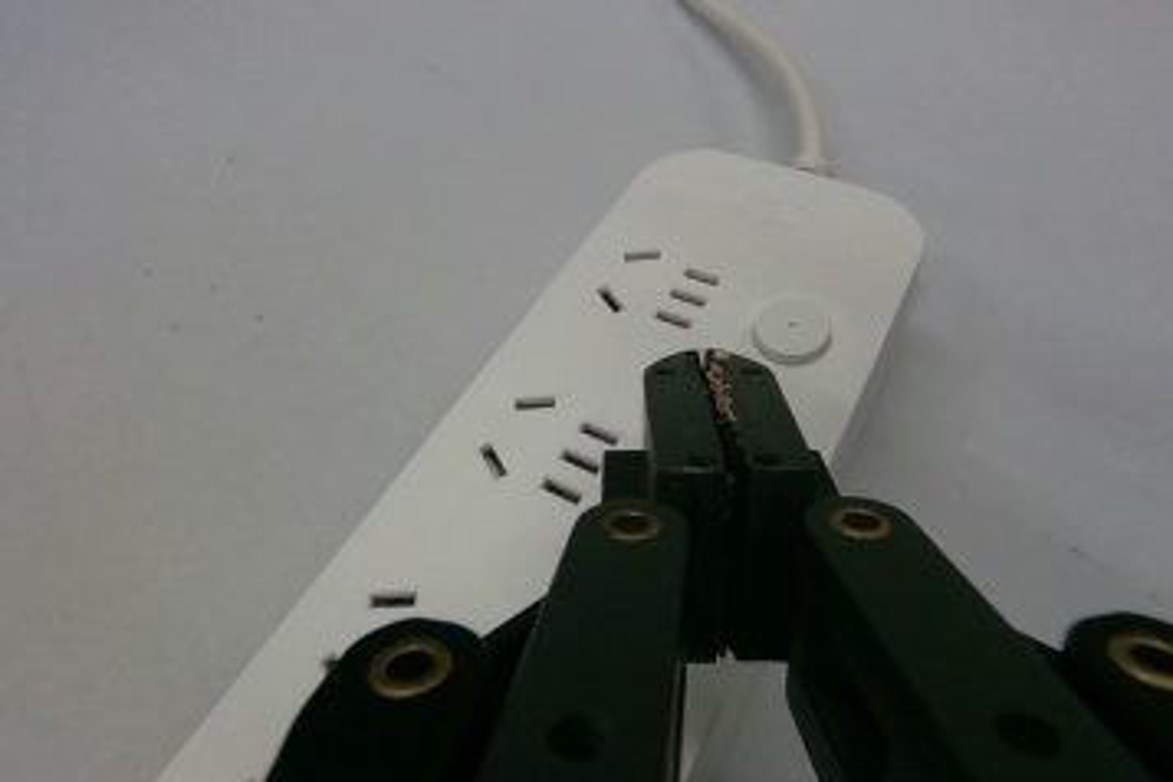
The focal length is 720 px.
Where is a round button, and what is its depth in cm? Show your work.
Pixel: (790, 333)
Endpoints: (754, 331), (829, 331)
Size in pixels = 829 − 754 = 75 px
Real size ≈ 1.4 cm
Depth = focal length × real size / size in pixels = 720 × 1.4 / 75 = 13.4 cm
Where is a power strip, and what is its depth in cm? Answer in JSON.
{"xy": [606, 428], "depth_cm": 12.9}
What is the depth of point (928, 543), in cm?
6.9
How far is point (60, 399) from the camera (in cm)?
18.3
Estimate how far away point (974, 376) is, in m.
0.167
